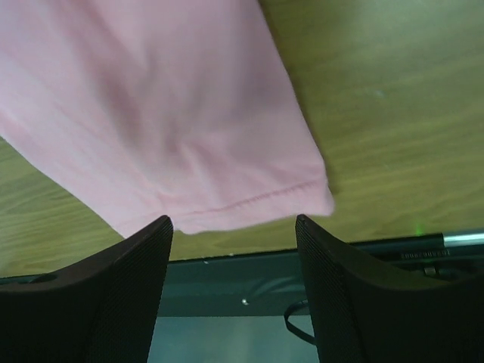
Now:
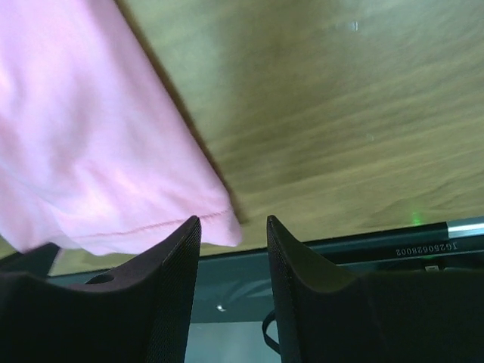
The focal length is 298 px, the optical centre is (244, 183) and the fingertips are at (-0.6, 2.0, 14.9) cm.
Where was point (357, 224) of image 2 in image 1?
[371, 232]
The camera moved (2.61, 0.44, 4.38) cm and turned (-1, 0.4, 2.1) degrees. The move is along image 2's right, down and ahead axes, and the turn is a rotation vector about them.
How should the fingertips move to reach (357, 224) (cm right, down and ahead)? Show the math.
Same point in image 1: (371, 232)
Lens distortion: small
Without the rotation = (371, 232) rotated by (1, -0.4, -2.1) degrees = (370, 222)
Shift in x = 370 - 357 = 13 px
Pixels from centre = 370 - 244 = 126 px
Depth = (focal length × move right - pixels from centre × move ahead) / shift = (298 × 2.61 - 126 × 4.38) / 13 = (777.78 - 551.88) / 13 = 225.9 / 13 = 17.4 cm
Right of the camera = (x - centre x) × depth / focal length = (357 - 244) × 17.4 / 298 = 6.6 cm
Down from the camera = (y - centre y) × depth / focal length = (224 - 183) × 17.4 / 298 = 2.4 cm
From the fingertips = (right, down, depth) - fingertips = (6.6, 2.4, 17.4) - (-0.6, 2.0, 14.9) = (7.2, 0.4, 2.5) cm
If I closed now, would that point be between the fingertips? no
